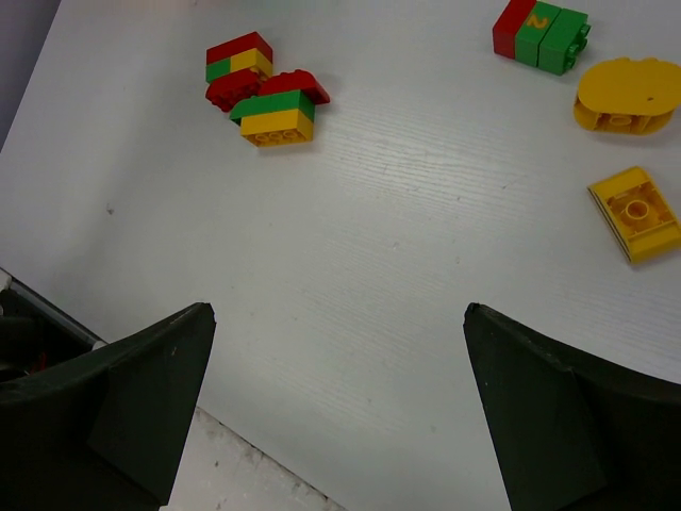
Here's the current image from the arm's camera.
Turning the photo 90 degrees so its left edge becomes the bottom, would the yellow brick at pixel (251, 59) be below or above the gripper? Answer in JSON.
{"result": "below"}
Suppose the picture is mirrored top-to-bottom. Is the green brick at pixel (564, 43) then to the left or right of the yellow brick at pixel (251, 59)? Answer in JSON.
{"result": "right"}
